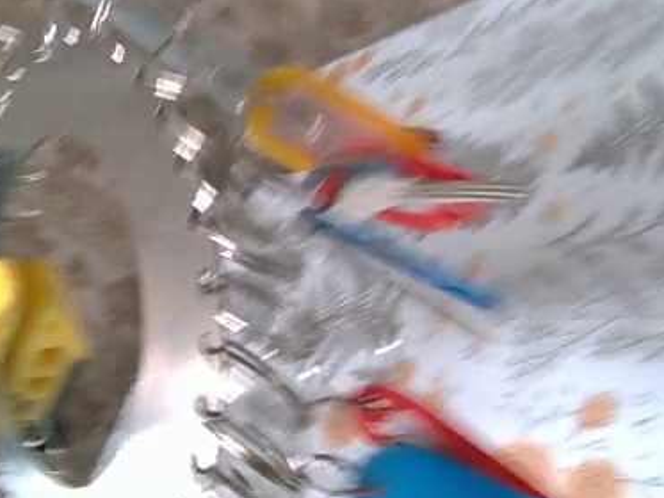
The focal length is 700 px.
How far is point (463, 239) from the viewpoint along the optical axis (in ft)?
1.556

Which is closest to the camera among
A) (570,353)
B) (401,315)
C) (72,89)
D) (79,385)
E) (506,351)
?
(72,89)

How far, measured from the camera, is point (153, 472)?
0.134m

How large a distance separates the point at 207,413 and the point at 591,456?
0.263 metres

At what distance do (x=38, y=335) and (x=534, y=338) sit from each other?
0.905ft

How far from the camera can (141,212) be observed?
0.134 m

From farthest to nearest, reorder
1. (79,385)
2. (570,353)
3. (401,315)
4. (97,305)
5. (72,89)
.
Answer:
(97,305), (401,315), (570,353), (79,385), (72,89)

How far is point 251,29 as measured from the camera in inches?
33.22

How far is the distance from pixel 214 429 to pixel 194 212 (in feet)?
0.127

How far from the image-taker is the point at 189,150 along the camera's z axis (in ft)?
0.413

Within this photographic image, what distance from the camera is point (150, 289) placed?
0.434 ft

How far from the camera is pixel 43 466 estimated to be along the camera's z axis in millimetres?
182

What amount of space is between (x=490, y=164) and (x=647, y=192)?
5.06 inches

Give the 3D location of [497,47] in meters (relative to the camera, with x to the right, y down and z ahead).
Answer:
(0.130, -0.159, 0.558)

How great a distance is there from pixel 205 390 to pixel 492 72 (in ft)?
1.568

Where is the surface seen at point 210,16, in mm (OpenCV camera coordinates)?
(-148, -282, 850)

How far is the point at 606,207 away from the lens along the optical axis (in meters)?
0.398

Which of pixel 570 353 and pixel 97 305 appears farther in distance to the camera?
pixel 97 305

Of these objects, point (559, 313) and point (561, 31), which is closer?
point (559, 313)

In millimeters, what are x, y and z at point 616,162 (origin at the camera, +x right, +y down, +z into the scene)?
(165, -50, 410)

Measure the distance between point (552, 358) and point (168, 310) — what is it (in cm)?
29.0

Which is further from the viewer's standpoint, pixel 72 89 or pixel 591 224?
pixel 591 224

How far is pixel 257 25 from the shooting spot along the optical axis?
2.729 ft
